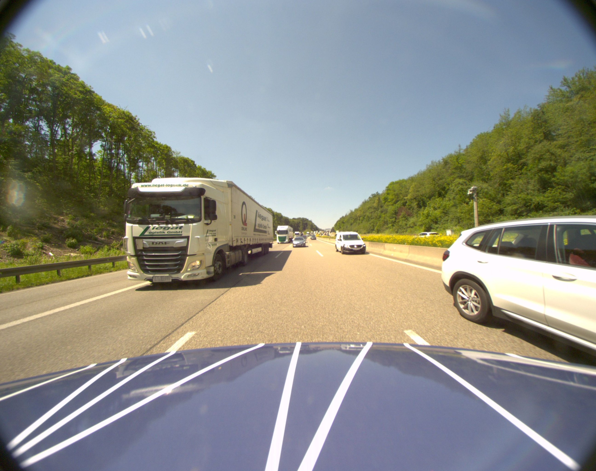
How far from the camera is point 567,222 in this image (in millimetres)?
26680

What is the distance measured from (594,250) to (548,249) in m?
0.46

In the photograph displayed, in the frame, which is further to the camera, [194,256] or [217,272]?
[217,272]

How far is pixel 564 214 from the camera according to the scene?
2772 cm

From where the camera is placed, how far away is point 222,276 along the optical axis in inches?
328

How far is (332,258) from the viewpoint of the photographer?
14.5 m

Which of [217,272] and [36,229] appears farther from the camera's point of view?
[36,229]

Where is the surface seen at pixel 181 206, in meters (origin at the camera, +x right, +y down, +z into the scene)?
(-3.70, -0.98, 6.58)

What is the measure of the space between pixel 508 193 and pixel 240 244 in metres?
45.0

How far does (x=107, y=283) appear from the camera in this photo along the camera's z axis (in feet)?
27.4

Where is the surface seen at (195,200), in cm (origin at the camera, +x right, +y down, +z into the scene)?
(-316, -114, 639)

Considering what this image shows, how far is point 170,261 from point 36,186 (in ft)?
108

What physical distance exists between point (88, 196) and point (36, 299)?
4028 centimetres

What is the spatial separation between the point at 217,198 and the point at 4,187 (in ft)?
94.0

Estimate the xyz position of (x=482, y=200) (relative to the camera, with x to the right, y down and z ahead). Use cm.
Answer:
(3235, -648, 3686)

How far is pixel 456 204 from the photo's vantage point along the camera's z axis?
51030 mm

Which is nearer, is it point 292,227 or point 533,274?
point 533,274

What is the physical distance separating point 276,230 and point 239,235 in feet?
118

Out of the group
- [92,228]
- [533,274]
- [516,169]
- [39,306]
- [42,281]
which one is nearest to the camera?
[533,274]

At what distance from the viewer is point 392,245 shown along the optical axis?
45.5 ft

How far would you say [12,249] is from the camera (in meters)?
14.8

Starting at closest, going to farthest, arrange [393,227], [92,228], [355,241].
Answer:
1. [355,241]
2. [92,228]
3. [393,227]

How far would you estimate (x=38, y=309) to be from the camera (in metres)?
5.41
